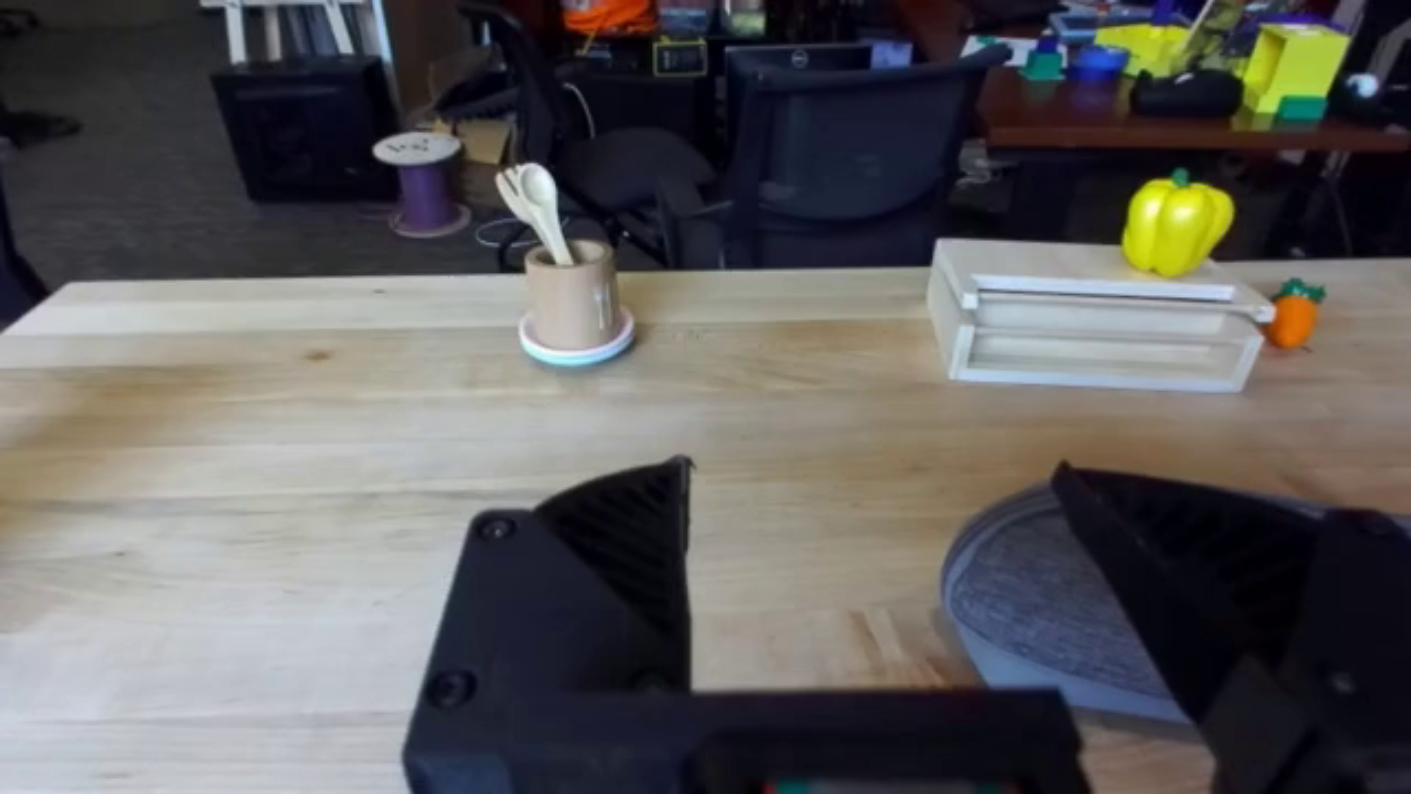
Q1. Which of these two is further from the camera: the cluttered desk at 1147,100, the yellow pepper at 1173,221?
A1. cluttered desk

